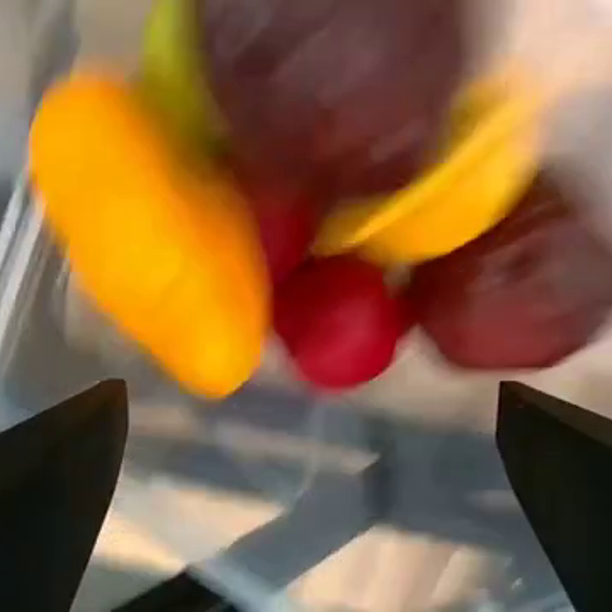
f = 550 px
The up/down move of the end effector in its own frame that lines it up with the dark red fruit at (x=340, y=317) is 2.5 cm down.
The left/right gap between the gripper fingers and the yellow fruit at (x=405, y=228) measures 4.0 cm right.
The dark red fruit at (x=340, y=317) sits 11.5 cm from the gripper's fingertips.
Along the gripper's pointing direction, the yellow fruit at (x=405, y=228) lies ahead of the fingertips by 9.8 cm.
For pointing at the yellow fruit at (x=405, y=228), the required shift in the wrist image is up.
